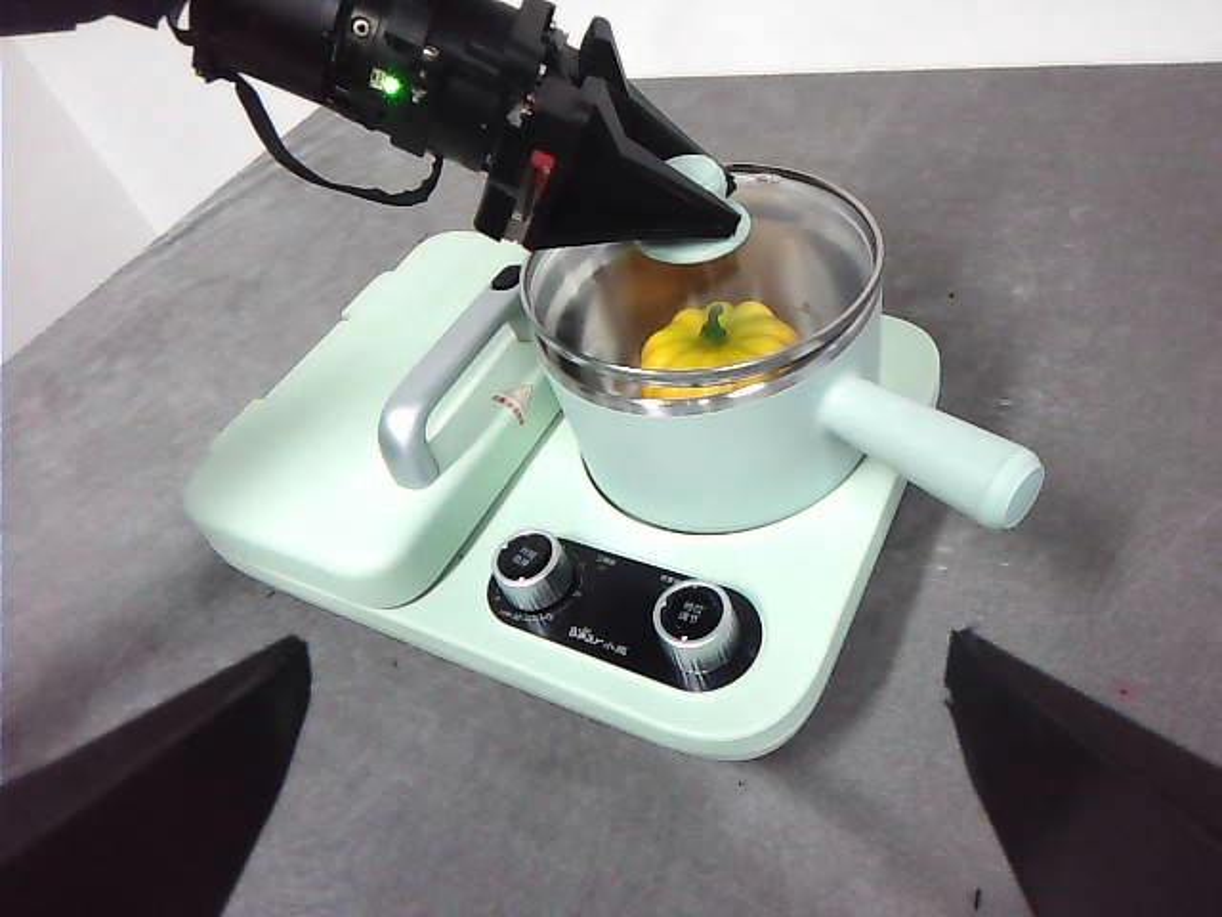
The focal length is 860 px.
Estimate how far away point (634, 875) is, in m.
0.359
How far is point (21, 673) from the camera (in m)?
0.531
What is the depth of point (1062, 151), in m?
0.607
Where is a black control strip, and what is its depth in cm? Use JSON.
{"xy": [604, 616], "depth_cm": 37.9}
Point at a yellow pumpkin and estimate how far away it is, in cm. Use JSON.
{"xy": [715, 335], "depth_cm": 40.4}
